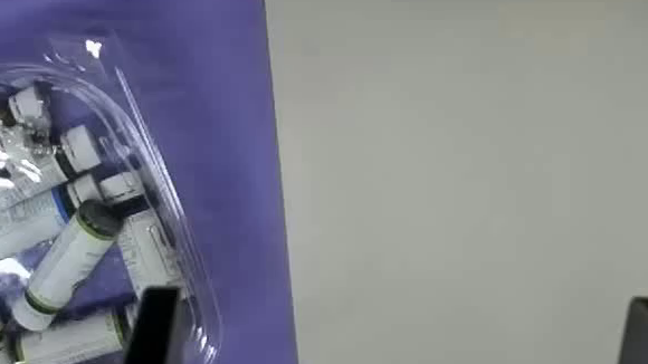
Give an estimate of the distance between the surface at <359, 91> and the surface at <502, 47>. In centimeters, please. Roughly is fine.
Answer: about 8 centimeters
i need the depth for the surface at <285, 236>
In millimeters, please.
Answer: about 463 millimeters
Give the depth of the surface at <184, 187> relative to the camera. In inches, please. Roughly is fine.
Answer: about 17 inches
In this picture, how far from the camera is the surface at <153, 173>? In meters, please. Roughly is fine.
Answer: about 0.43 meters
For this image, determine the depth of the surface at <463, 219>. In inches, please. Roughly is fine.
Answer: about 19 inches
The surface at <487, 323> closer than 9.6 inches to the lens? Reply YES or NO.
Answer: NO
